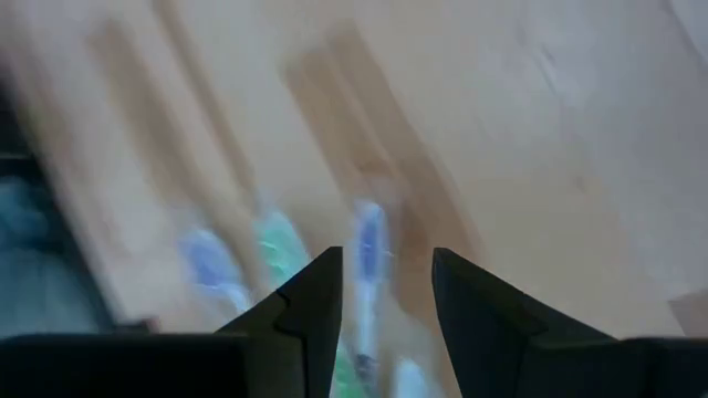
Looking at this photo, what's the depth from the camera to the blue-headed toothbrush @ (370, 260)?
roughly 15.2 cm
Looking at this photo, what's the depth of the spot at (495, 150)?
roughly 13.7 cm
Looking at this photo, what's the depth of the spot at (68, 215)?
roughly 19.1 cm
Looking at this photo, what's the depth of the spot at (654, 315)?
roughly 12.8 cm
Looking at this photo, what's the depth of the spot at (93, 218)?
roughly 18.7 cm
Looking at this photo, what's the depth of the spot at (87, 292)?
roughly 19.2 cm
